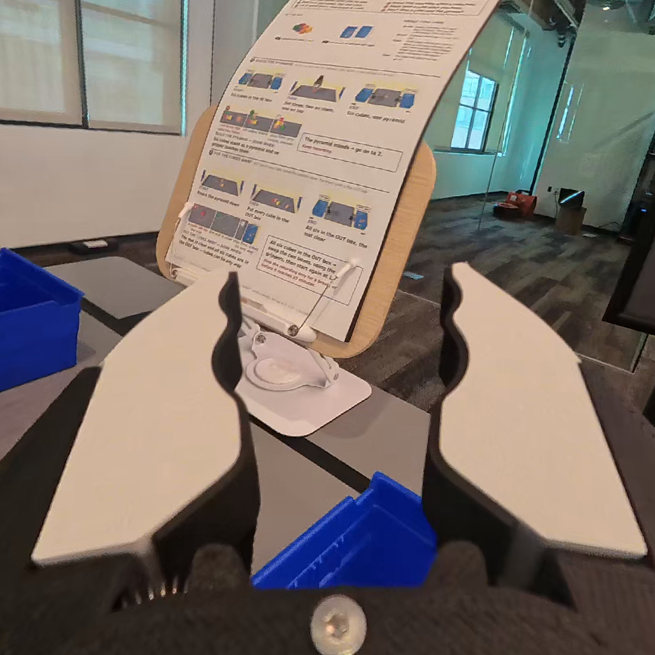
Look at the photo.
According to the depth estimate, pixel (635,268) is 70.7 centimetres from the camera.
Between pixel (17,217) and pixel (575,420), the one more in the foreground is pixel (575,420).
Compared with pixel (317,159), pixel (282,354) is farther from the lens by 21.2 centimetres.
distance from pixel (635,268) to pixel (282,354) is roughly 55.6 centimetres
